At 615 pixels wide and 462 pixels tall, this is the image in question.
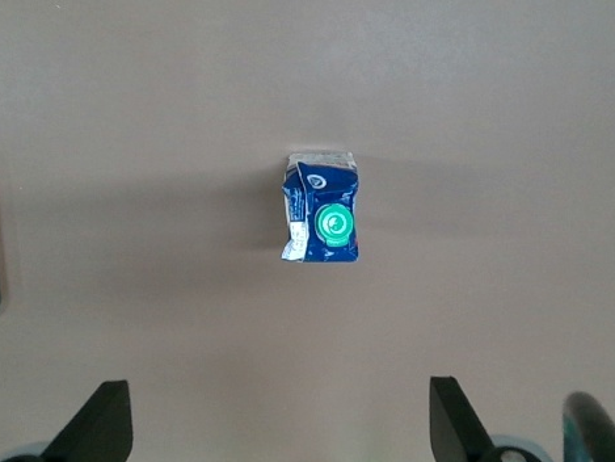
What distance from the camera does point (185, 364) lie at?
2.224 ft

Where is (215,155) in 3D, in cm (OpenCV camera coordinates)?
(-11.1, -9.1, 61.0)

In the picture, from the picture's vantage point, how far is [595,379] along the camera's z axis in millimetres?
671

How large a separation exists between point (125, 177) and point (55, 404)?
0.330 meters

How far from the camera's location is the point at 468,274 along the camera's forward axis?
0.640 metres

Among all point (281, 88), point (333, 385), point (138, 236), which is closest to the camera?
point (281, 88)

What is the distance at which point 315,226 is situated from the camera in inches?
16.76

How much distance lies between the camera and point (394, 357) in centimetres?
66.9

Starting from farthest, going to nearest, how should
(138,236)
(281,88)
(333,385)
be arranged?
(333,385)
(138,236)
(281,88)

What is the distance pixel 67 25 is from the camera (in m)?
0.577

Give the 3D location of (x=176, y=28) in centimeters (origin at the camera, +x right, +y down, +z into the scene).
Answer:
(-15.2, -23.5, 57.5)

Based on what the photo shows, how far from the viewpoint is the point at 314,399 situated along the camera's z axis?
0.686m

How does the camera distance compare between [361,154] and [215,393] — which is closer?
[361,154]

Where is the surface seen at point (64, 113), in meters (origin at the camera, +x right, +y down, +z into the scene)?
(-0.291, -0.141, 0.602)

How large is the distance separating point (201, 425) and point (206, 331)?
5.42 inches

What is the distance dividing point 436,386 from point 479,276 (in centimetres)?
52.4

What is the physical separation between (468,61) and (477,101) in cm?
4.8

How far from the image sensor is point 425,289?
645mm

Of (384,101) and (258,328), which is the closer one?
(384,101)

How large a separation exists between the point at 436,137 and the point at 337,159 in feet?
0.413

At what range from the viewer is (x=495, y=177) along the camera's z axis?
609 mm

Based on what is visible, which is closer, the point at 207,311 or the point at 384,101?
the point at 384,101

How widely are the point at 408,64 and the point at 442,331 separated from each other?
1.104 feet
